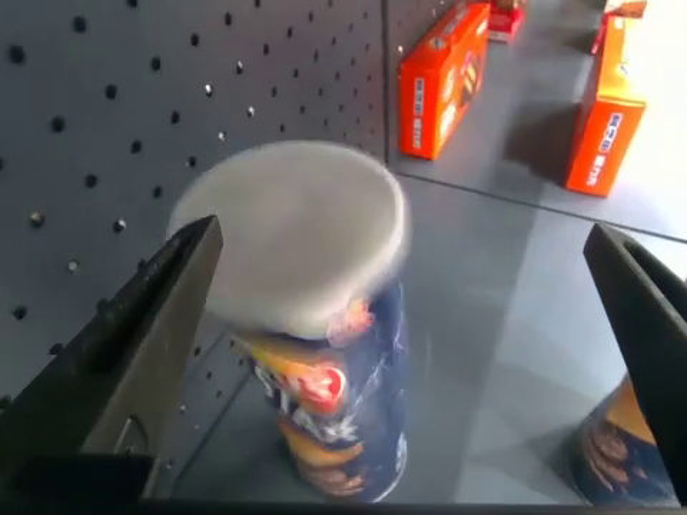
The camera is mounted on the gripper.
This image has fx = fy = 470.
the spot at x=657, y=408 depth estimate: 9 cm.
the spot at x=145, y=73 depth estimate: 19 cm.
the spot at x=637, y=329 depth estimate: 10 cm.
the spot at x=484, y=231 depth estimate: 41 cm.
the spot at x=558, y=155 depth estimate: 48 cm.
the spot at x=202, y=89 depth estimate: 22 cm.
